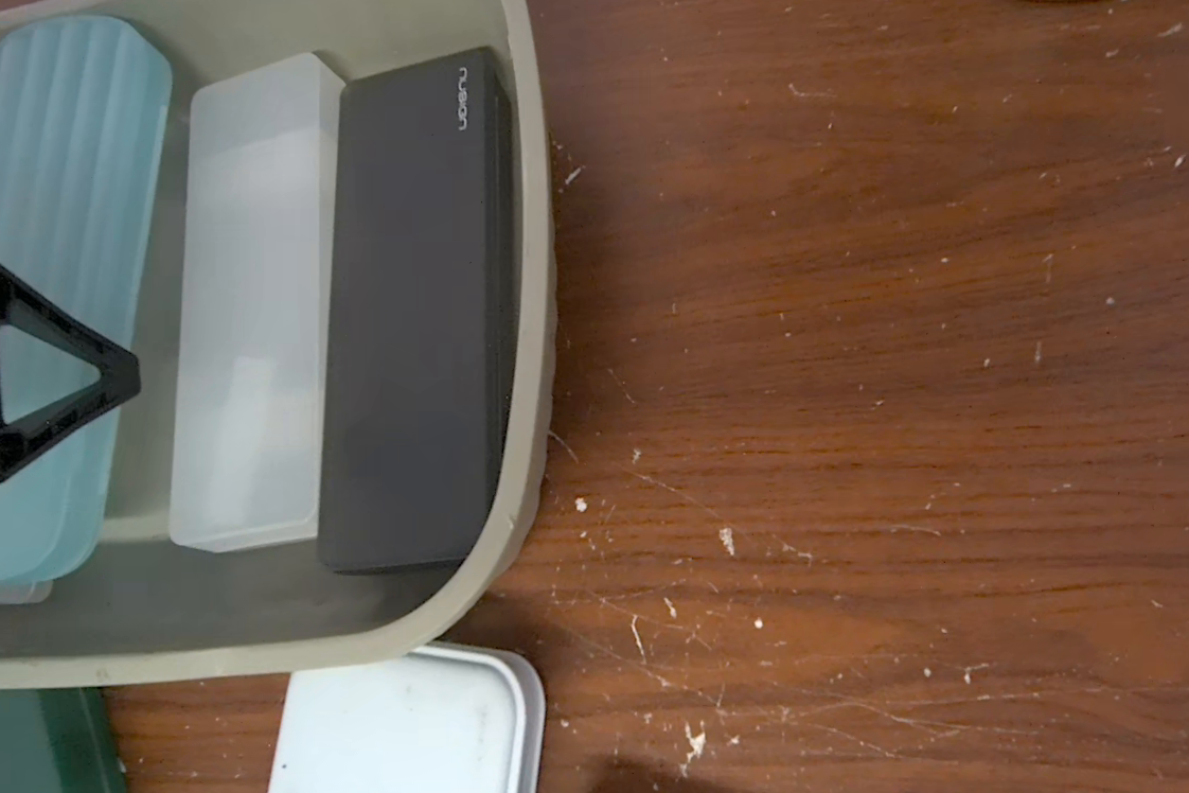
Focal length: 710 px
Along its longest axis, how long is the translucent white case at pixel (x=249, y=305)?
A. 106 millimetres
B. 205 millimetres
B. 205 millimetres
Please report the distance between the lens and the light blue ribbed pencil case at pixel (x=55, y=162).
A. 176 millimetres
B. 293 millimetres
B. 293 millimetres
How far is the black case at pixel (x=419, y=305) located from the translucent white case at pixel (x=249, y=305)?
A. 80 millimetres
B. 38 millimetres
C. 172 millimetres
A. 80 millimetres
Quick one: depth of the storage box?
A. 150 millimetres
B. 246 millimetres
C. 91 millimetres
B. 246 millimetres
